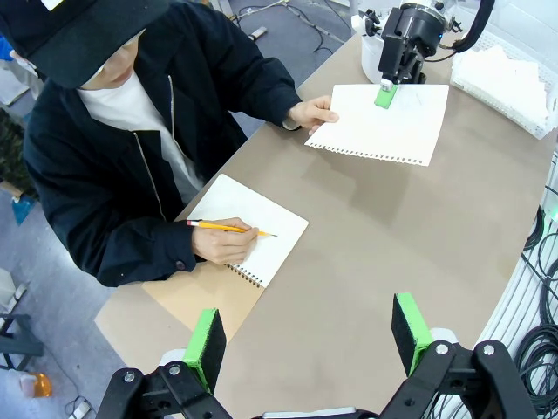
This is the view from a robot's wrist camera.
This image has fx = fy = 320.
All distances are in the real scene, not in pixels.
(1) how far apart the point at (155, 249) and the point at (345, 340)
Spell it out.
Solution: thirty-six centimetres
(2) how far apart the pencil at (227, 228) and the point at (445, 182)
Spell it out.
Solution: forty-two centimetres
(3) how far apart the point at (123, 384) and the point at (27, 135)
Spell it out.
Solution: fifty-five centimetres
